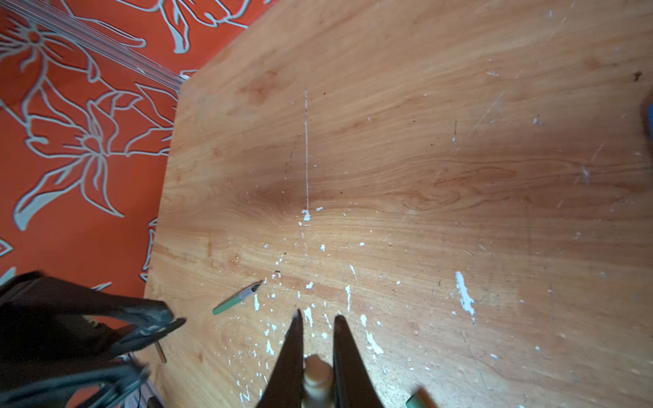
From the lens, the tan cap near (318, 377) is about 7 centimeters away.
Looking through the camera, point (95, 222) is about 58 centimeters away.
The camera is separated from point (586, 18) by 15 centimeters.
